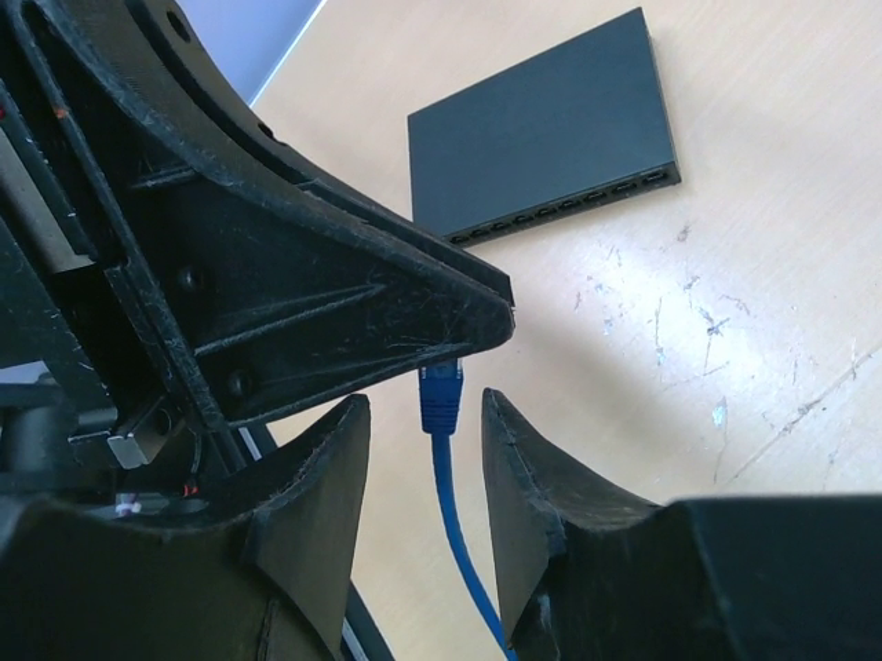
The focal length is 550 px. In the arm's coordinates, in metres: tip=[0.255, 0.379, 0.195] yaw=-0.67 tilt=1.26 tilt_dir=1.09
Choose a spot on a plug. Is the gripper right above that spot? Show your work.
Plug: at (441, 395)
Spot straight below the gripper: (429, 406)
Gap right in the picture: about 0.005 m
Gap up in the picture: about 0.002 m
Picture right, in the arm's axes = (cos(yaw), sin(yaw)) = (cos(-0.67), sin(-0.67)) = (0.784, -0.621)
Picture up, in the arm's axes = (-sin(yaw), cos(yaw)) = (0.621, 0.784)
Move = gap right * picture right + gap up * picture up = 0.005 * (0.784, -0.621) + 0.002 * (0.621, 0.784) = (0.005, -0.002) m
Target = tip + move = (0.255, 0.379) + (0.005, -0.002) = (0.260, 0.377) m
Length of the move = sqrt(0.005^2 + (-0.002)^2) = 0.005 m
Lined up (within 0.02 m)? 0.005 < 0.02, so yes
